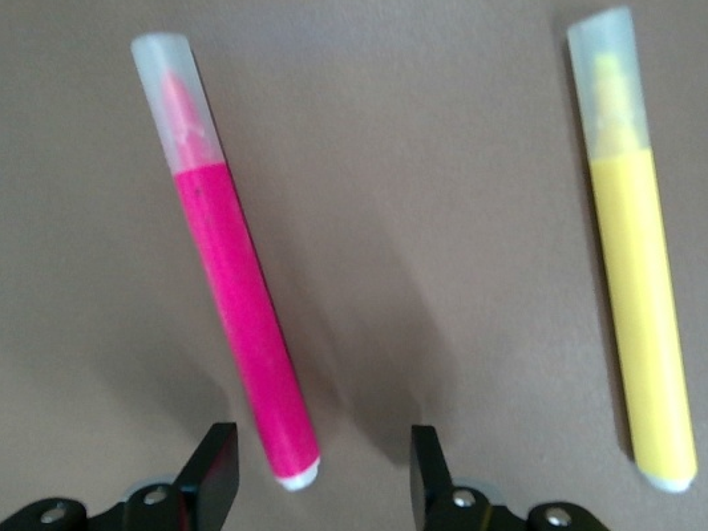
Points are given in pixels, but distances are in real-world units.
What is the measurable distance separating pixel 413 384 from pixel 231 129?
3.67 inches

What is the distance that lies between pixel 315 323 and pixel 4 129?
0.358 feet

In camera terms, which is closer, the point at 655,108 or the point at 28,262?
the point at 655,108

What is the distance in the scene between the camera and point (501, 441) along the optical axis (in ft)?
0.520

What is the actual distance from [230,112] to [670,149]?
0.408 ft

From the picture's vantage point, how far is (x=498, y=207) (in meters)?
0.147

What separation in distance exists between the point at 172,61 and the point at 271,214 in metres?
0.049

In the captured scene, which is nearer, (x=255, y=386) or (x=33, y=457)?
(x=255, y=386)

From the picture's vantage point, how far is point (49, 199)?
15.6 cm

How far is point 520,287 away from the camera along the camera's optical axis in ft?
0.492

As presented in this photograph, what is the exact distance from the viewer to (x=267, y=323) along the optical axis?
0.481 feet

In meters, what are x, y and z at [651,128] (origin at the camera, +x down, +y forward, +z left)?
(-0.038, 0.140, -0.083)

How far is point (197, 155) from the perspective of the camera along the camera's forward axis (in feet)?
0.456

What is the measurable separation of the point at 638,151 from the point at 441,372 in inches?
3.25

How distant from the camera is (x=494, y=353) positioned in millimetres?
154

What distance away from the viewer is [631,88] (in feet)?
0.440

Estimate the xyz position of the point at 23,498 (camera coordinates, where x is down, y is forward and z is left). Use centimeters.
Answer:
(7.9, 17.4, 11.2)

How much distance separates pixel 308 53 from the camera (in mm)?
143

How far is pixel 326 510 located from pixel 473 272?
0.299ft

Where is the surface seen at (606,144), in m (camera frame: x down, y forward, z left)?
(-0.033, 0.137, -0.068)
